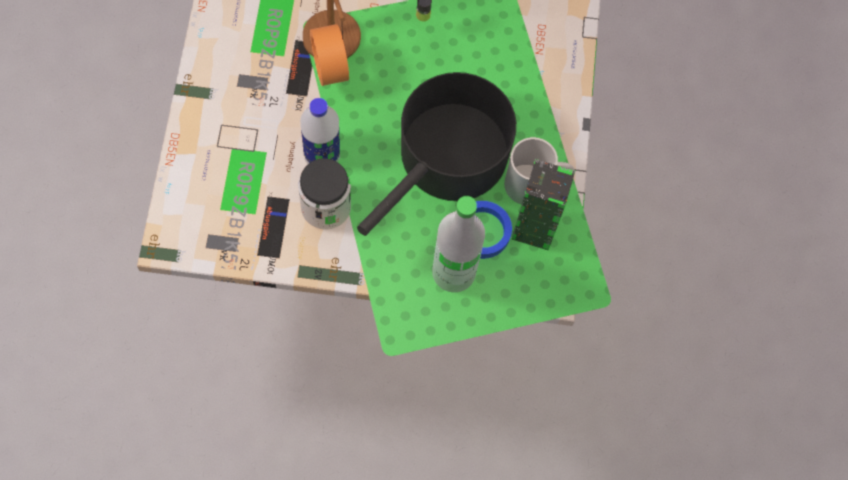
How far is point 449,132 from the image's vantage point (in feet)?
7.664

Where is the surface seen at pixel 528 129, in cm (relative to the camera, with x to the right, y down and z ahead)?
(19.0, -20.1, 235.0)

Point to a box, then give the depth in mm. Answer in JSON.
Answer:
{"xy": [543, 204], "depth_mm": 2095}

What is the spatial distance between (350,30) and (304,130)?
0.983 feet

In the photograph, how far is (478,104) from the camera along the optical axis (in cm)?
233.7

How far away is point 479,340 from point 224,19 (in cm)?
93.4

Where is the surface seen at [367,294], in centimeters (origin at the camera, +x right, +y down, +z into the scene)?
(-9.7, 9.4, 222.4)

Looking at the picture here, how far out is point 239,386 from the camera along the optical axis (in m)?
2.818

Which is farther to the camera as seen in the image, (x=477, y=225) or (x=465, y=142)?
(x=465, y=142)

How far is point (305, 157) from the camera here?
90.07 inches

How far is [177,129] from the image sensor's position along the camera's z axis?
2.320 m

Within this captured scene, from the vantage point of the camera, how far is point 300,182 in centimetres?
216.3

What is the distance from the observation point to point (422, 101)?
2.303m

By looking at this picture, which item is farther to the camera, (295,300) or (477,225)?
(295,300)

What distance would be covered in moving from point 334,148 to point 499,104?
303mm

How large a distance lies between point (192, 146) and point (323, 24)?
0.336 metres

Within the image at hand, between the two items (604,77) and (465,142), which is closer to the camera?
(465,142)

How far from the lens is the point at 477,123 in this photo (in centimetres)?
234.5
